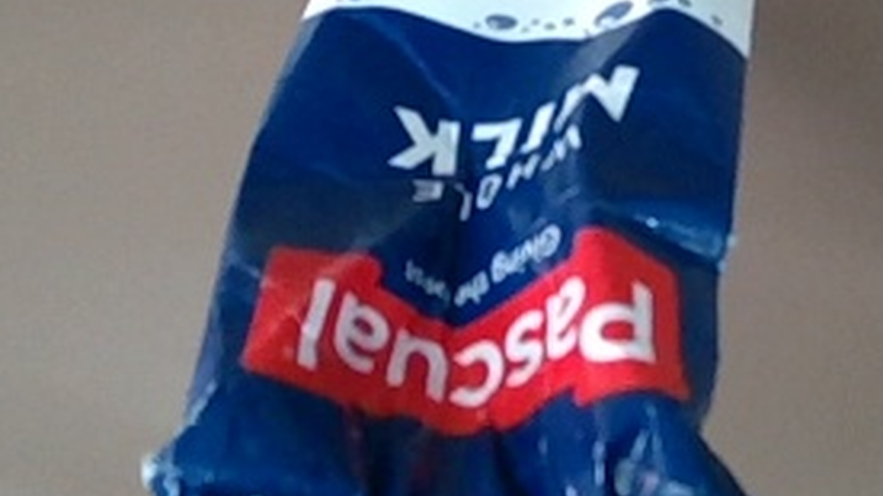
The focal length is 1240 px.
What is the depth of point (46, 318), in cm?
55.5
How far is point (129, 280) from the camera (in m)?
0.537
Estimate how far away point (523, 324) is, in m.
0.132
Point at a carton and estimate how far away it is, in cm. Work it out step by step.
Position in the image: (507, 296)
Opposite edges: (215, 300), (717, 309)
Apparent size = sqrt((717 - 215)**2 + (309 - 300)**2) = 502 px
Physical size ~ 5.3 cm
Depth = focal length * physical size / apparent size = 1240 * 5.3 / 502 = 13.1 cm
